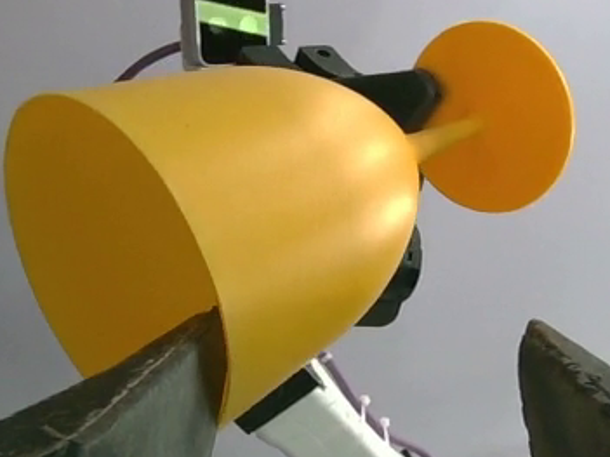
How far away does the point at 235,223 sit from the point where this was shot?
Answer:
~145 mm
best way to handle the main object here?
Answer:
gently, by the stem
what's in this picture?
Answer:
A yellow-orange stemmed goblet tipped on its side in front of a black and white robot arm, with dark gripper fingers at the lower edges.
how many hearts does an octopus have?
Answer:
three
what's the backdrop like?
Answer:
It's a plain, pale grey background.
